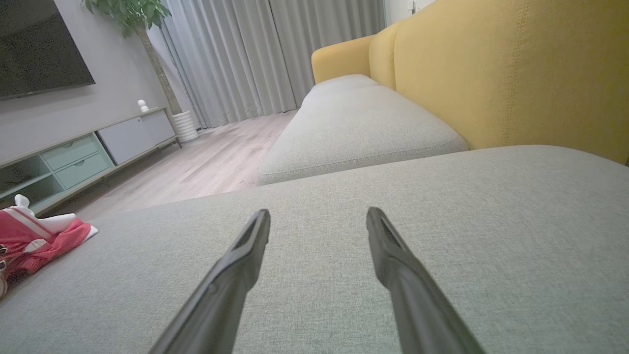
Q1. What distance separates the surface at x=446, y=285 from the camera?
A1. 19.5 cm from the camera.

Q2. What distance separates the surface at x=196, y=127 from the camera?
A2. 381.2 cm from the camera.

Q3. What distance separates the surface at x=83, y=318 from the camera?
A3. 24.8 cm from the camera.

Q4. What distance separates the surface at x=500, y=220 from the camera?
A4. 24.5 cm from the camera.

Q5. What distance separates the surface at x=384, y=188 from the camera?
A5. 34.6 cm from the camera.

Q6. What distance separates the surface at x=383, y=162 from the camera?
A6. 58.7 cm from the camera.

